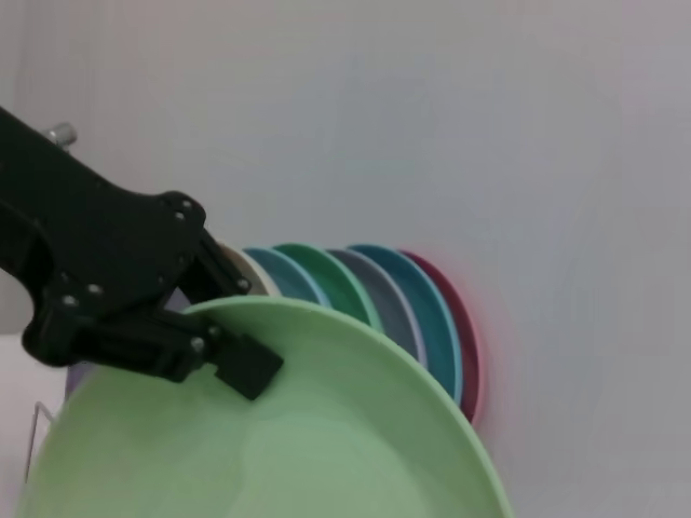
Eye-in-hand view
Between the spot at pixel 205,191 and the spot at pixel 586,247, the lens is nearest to the spot at pixel 586,247.
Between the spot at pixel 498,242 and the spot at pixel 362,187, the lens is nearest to the spot at pixel 498,242.
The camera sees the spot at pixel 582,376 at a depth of 41.7 centimetres.
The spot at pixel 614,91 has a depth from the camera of 38.2 centimetres.
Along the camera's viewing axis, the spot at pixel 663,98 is 36.5 centimetres out.
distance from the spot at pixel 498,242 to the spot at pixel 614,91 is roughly 12.3 centimetres
